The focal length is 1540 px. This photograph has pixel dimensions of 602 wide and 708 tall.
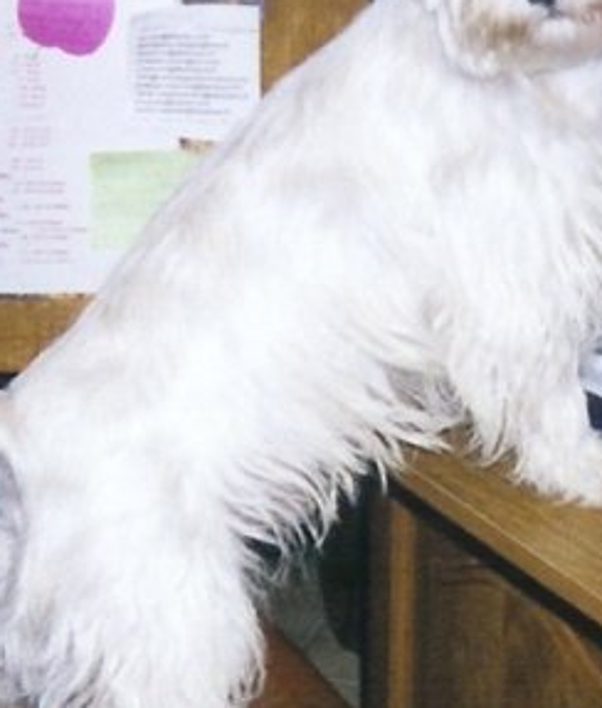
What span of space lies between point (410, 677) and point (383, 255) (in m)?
0.77

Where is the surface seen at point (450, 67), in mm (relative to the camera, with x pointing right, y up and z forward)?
(133, 256, 1366)

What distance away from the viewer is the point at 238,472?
1401 millimetres

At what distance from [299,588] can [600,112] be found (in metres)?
1.79

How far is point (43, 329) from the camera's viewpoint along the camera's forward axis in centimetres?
185

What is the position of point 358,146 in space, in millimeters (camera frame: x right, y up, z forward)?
(53, 187, 1386)

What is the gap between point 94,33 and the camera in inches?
69.4

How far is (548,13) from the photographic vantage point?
1.29m

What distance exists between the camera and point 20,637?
141 cm

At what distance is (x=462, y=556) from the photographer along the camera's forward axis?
1.81 meters

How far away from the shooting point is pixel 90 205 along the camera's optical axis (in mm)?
1838

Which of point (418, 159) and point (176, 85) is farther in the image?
point (176, 85)

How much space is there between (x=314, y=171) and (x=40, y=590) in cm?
44

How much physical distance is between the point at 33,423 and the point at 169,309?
153 millimetres

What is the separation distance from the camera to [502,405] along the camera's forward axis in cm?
144

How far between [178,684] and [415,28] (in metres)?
0.62

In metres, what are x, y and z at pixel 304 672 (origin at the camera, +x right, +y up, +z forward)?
(0.01, -0.34, 1.66)

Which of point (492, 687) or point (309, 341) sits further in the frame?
point (492, 687)

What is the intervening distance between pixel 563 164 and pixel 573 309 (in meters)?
0.14

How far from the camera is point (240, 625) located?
1.43m
